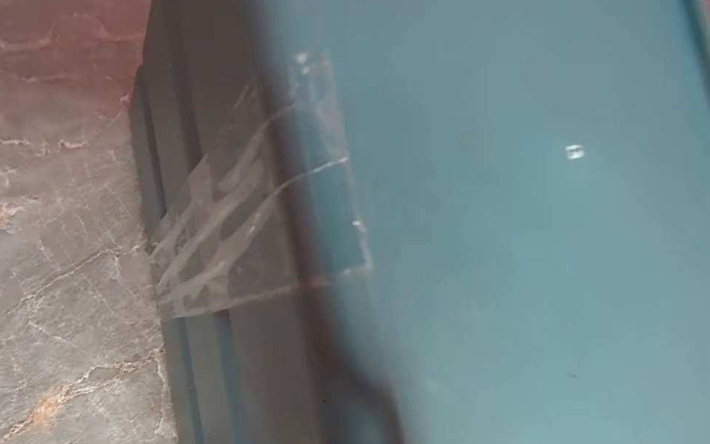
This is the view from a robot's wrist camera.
Question: In this picture, how far from the camera is the surface at (26, 110)? Answer in a sentence.
Answer: The depth is 273 mm.

Question: From this vantage point, how far off is the surface at (70, 221)? Tell me briefly.
Answer: Looks like 275 mm.

Question: How far is it from the surface at (335, 255) over to the surface at (626, 219)? Tell me briefly.
Answer: 105 mm

Question: Guess how far the surface at (626, 219) is from the lens. Tell me briefly.
Answer: Around 161 mm.

Question: Would you say the surface at (291, 58) lies more than 80 mm from where the camera is?
Answer: yes

Question: Tell me how far into the scene the surface at (52, 158) sits, measured from the camera. Tell me briefly.
Answer: Estimated at 276 mm.

Question: is the surface at (335, 255) nearer to camera compared to the surface at (586, 167)
Answer: yes

Question: Determine the distance from the surface at (586, 167) to the surface at (26, 110). Tell me briefly.
Answer: ~292 mm

